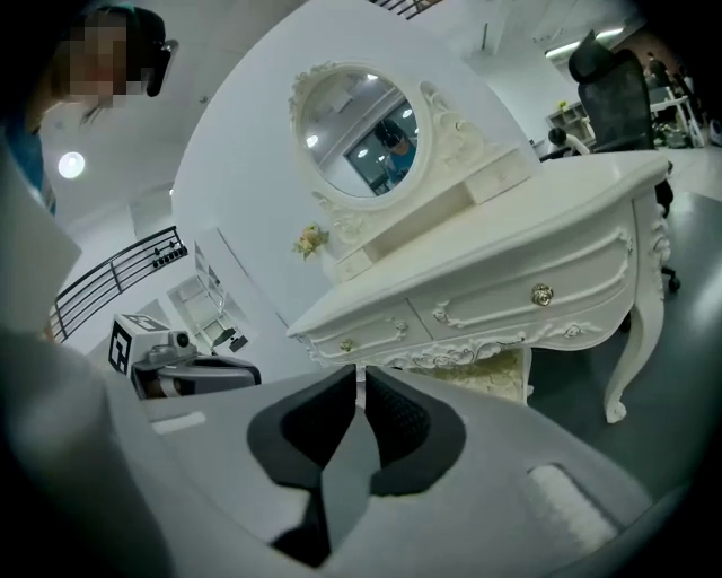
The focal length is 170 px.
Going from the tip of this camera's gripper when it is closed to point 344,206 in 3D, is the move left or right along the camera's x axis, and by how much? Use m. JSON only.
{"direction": "left", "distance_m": 0.058}

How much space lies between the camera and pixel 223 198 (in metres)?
1.06

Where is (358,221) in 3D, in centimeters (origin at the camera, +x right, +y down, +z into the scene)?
(-1.0, -25.1, 66.9)

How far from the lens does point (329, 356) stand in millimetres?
486

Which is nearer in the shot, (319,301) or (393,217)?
(393,217)

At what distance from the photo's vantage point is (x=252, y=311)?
1.38m

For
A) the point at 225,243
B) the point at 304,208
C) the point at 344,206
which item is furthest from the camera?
the point at 225,243

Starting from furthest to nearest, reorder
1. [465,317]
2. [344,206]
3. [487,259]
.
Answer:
[344,206]
[465,317]
[487,259]

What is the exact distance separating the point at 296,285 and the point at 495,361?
111.9 centimetres

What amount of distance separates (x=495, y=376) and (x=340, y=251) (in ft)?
2.42

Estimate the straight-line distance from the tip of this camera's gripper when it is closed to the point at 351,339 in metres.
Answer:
0.32

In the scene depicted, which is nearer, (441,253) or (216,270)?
(441,253)

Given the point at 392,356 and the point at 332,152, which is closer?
the point at 392,356

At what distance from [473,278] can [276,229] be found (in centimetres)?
104.1

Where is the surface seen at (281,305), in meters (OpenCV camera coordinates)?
(-0.672, 0.182, 1.370)

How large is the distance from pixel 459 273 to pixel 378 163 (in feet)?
1.83

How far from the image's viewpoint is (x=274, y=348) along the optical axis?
1.42m

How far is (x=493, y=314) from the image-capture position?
226 mm

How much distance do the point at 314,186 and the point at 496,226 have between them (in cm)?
70.5

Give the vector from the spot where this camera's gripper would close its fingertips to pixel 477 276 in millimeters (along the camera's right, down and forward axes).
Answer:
(168, -64, 103)

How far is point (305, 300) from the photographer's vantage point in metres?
1.16

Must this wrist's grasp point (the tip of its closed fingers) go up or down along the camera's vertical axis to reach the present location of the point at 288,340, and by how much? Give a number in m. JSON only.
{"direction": "down", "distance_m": 0.485}

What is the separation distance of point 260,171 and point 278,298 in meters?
0.95

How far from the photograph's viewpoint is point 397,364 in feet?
1.27

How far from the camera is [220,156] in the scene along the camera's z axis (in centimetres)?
86.9

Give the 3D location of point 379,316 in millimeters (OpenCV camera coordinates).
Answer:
(39, 67, 346)

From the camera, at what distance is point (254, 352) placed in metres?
1.28
